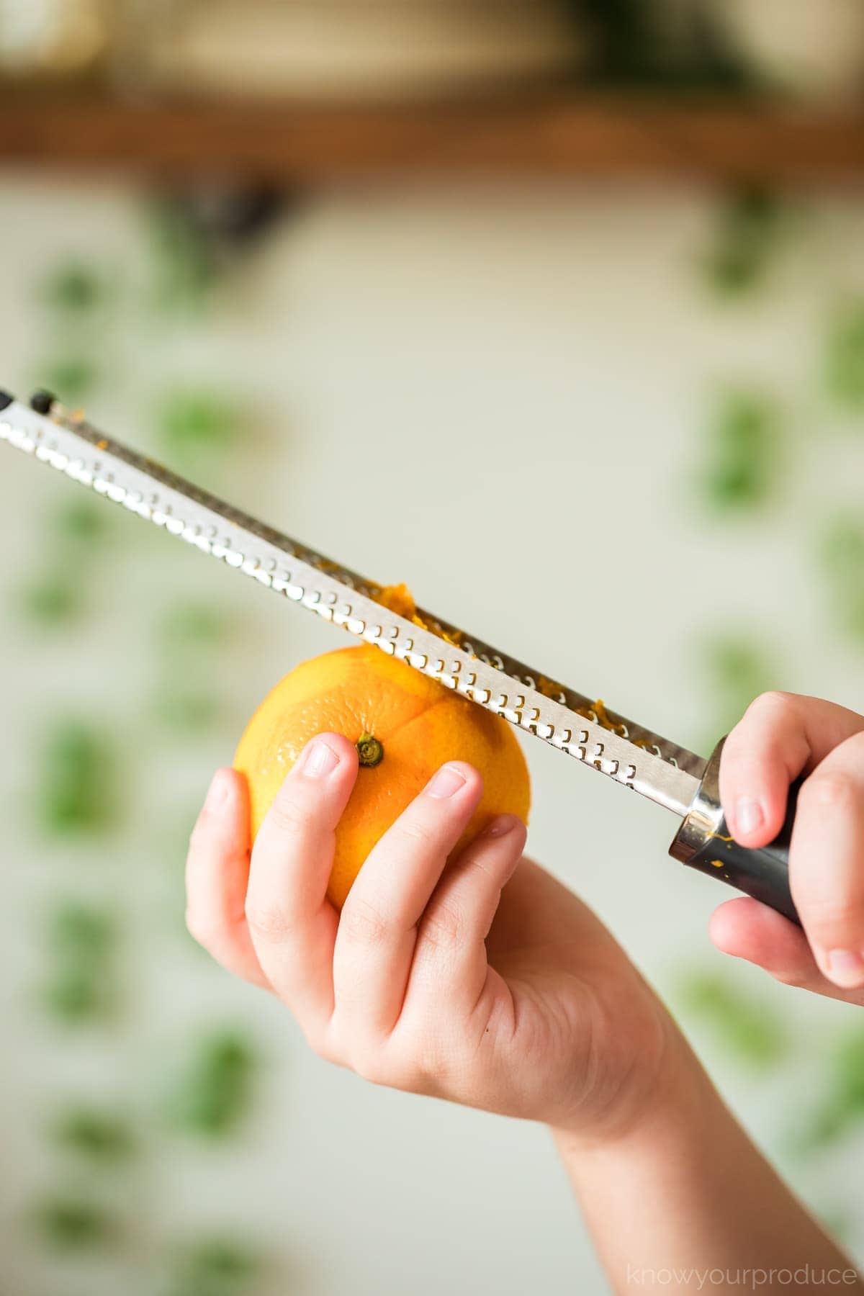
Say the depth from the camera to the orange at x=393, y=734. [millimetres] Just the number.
402
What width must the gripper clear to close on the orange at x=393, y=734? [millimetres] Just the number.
72
